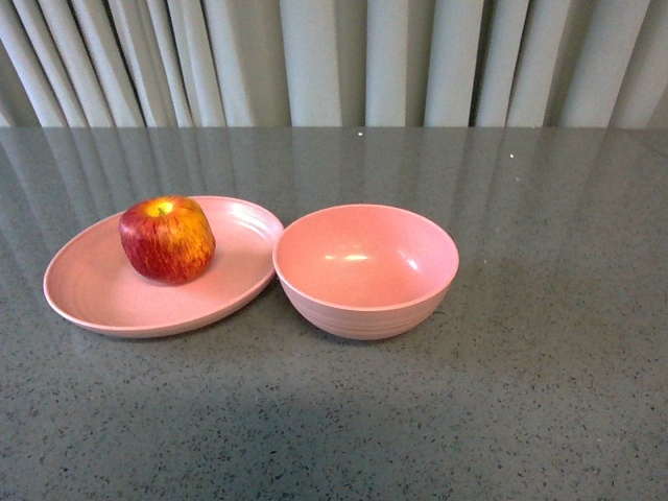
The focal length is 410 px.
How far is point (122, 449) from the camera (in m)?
0.234
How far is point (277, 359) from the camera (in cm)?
28.6
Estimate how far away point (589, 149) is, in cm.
64.3
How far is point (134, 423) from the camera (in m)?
0.246
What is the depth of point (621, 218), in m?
0.449
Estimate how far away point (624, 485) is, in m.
0.217
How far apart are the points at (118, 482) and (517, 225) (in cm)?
40.7
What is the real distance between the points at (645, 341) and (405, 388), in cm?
18.9
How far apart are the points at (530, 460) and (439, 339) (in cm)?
9.6
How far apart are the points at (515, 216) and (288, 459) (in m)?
0.352
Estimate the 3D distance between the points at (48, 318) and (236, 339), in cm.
15.2
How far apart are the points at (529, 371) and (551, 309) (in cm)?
7.4
